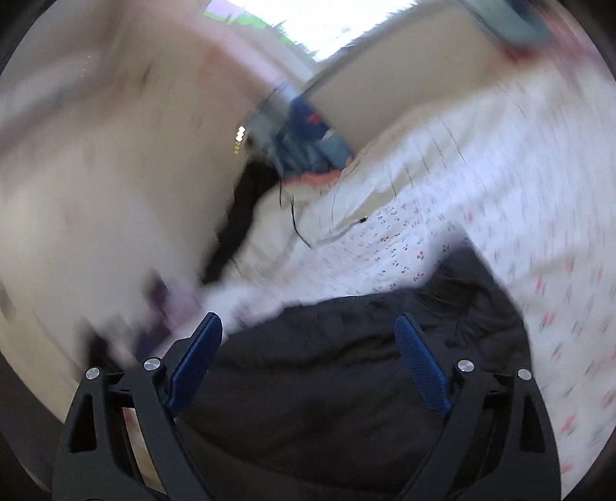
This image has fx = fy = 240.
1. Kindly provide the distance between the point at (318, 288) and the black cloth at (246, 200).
about 0.734 metres
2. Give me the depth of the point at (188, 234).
about 1.104 metres
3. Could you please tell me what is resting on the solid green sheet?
The sheet is white with a small pattern, not solid green
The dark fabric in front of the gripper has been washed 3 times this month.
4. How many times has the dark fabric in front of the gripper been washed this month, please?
3 times
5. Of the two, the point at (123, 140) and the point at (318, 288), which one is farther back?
the point at (123, 140)
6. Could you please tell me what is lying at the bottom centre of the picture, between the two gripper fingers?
A piece of black cloth
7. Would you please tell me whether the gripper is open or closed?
The gripper is open.
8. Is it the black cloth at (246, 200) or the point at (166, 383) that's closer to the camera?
the point at (166, 383)
